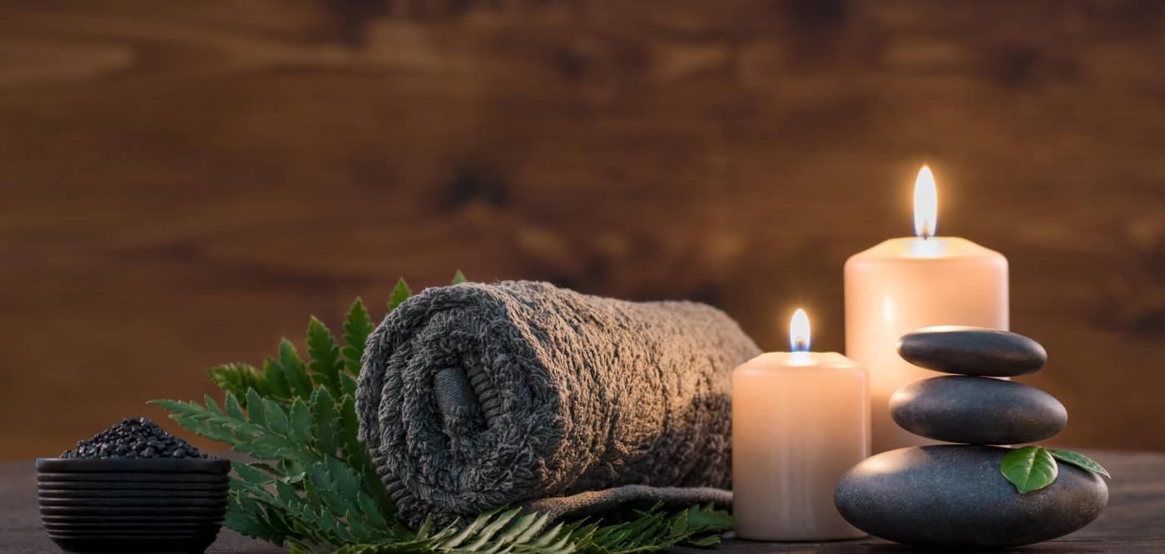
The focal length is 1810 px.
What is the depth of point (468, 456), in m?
0.755
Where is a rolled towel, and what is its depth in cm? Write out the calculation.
Pixel: (549, 401)
Edges: (357, 404), (731, 397)
Apparent span = sqrt((731 - 357)^2 + (404 - 397)^2) = 374 px
Physical span: about 15.9 cm
Depth = focal length * physical span / apparent span = 1810 * 15.9 / 374 = 76.9 cm
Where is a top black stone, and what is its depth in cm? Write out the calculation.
Pixel: (972, 350)
Edges: (899, 344), (1046, 358)
Apparent span = sqrt((1046 - 899)^2 + (358 - 344)^2) = 148 px
Physical span: about 6.4 cm
Depth = focal length * physical span / apparent span = 1810 * 6.4 / 148 = 78.3 cm
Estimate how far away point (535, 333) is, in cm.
76.2
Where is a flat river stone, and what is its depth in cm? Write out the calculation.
Pixel: (963, 498)
Edges: (835, 493), (1103, 507)
Apparent span = sqrt((1103 - 835)^2 + (507 - 493)^2) = 268 px
Physical span: about 11.4 cm
Depth = focal length * physical span / apparent span = 1810 * 11.4 / 268 = 77.0 cm
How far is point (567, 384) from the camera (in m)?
0.753
